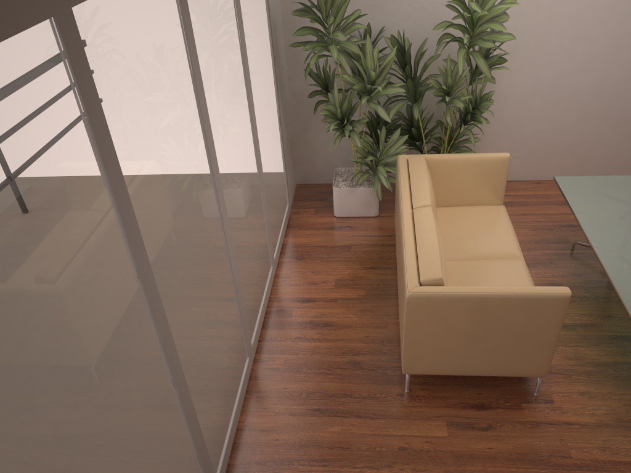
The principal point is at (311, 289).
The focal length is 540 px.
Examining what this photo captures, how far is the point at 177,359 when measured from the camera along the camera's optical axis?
89.7 inches

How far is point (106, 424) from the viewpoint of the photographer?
5.56ft

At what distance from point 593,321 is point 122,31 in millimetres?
3469

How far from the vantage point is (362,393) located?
344 centimetres

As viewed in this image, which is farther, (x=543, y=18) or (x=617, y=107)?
(x=617, y=107)

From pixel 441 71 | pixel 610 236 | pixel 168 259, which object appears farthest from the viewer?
pixel 441 71

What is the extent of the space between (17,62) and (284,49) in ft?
13.3

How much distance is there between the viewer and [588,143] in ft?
17.1

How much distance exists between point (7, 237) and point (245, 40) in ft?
8.78

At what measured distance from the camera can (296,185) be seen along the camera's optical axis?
5.75m

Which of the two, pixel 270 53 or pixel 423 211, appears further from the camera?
pixel 270 53

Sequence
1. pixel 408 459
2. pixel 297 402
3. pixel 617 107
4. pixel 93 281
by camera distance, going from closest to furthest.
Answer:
pixel 93 281
pixel 408 459
pixel 297 402
pixel 617 107

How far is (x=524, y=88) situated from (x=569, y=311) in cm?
224

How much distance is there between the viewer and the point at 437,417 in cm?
325

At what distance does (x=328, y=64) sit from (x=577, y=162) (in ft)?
8.55

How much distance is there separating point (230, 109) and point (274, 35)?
1.72 metres

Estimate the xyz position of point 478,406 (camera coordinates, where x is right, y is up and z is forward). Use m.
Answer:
(1.01, -0.71, 3.30)

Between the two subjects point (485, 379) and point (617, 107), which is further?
point (617, 107)

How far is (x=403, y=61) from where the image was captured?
443cm

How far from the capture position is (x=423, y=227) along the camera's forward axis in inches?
133

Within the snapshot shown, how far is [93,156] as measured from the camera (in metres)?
1.61

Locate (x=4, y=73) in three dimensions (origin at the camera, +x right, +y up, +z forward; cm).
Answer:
(-69, 48, 122)

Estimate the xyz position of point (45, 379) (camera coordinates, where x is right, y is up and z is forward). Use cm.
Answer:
(-68, -23, 138)
